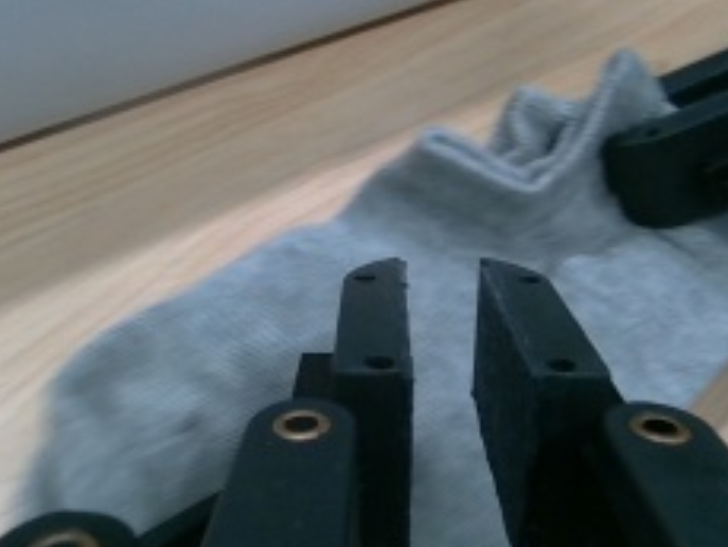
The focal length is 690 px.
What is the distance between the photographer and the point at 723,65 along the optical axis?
150 mm

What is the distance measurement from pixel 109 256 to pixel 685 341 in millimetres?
121

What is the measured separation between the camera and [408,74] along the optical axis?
203 mm

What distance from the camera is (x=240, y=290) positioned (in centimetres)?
12.3

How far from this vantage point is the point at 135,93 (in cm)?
17.6

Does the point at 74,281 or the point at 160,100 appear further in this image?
the point at 160,100

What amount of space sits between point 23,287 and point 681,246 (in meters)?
0.141

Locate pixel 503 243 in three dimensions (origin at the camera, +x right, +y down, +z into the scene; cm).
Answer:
(2.9, -0.6, 14.5)

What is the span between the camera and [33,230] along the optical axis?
15.3 cm

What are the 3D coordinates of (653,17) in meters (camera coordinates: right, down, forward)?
(0.100, -0.089, 0.237)

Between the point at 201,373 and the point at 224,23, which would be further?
the point at 224,23

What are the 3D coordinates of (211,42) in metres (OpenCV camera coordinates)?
(-0.039, -0.059, 0.179)

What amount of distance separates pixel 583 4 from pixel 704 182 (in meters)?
0.120

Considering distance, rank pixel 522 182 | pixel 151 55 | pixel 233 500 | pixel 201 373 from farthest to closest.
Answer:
pixel 151 55, pixel 522 182, pixel 201 373, pixel 233 500

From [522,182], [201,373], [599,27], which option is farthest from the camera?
[599,27]

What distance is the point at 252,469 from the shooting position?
6.4cm

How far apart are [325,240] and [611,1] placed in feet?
0.533

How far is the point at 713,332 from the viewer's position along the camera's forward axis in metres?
0.142

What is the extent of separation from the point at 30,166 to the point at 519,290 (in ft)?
0.416

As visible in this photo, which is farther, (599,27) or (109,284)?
(599,27)

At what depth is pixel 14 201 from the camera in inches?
6.20

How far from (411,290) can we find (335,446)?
7.3cm

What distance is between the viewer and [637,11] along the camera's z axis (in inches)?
9.37
